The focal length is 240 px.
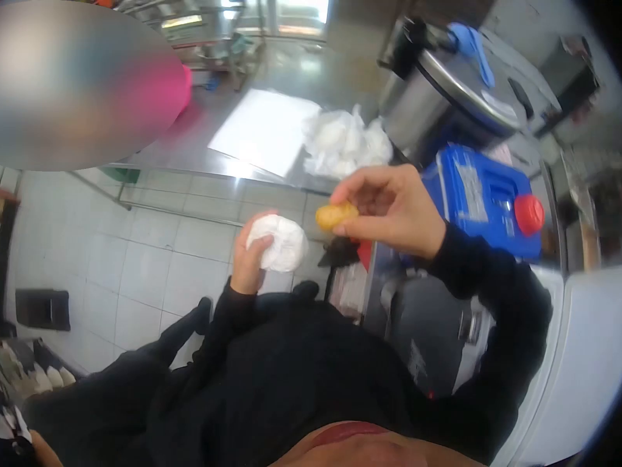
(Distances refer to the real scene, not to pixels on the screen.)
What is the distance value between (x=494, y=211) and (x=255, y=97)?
748mm

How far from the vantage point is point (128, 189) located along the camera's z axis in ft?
4.371

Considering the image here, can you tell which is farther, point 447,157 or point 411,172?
point 447,157

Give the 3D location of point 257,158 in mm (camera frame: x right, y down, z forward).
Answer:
(-147, -211, 639)

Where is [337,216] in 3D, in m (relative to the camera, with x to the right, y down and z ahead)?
(0.023, -0.015, 0.210)

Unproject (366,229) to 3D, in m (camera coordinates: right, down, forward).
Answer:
(0.046, -0.003, 0.195)

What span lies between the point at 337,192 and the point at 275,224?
0.142m

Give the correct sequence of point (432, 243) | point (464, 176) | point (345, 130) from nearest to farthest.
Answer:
1. point (432, 243)
2. point (464, 176)
3. point (345, 130)

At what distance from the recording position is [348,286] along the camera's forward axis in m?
1.260

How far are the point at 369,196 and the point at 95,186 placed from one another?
182.3cm

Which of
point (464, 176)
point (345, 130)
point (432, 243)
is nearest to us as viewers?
point (432, 243)

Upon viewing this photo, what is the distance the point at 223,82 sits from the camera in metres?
0.651

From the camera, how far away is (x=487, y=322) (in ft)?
0.809

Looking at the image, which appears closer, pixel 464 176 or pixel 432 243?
pixel 432 243

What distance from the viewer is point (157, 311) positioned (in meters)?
1.245

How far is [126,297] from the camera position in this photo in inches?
49.03

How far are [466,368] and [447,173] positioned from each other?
1.108ft

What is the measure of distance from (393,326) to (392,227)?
1.462ft

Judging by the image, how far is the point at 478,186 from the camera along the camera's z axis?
374 millimetres

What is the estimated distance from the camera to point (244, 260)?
336 millimetres

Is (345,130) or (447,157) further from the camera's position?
(345,130)

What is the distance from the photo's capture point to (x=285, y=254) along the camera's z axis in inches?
13.12

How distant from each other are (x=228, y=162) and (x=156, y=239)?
42.56 inches
